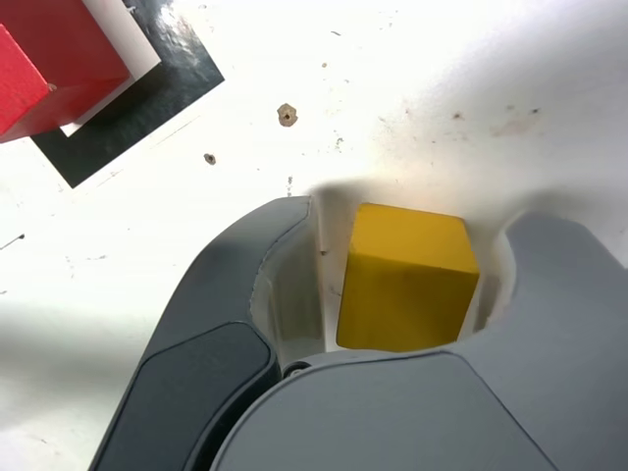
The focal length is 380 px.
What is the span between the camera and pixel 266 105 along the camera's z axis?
14.5 cm

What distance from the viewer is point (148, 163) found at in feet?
0.548

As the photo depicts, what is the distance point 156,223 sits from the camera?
0.181 m

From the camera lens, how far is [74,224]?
0.193 metres

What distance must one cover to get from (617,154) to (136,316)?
23.1cm

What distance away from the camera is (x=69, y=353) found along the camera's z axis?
24.6cm

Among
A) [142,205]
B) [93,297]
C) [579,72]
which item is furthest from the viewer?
[93,297]

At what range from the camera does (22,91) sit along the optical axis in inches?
4.60

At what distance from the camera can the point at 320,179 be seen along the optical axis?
0.504 feet

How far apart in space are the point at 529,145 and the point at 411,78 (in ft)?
0.154

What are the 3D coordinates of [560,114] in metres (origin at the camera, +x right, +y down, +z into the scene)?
(0.082, -0.040, 0.125)

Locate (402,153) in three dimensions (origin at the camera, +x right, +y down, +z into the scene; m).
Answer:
(0.034, -0.031, 0.142)

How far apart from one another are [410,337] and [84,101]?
0.148 metres

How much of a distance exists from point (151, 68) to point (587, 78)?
5.97 inches

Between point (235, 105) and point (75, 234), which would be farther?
point (75, 234)

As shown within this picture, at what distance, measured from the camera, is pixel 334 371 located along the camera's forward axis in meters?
0.060

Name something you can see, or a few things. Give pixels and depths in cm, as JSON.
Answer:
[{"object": "red cube", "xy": [49, 69], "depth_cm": 11.7}, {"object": "yellow cube", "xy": [407, 280], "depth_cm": 11.6}]

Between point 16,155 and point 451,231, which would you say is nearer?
point 451,231
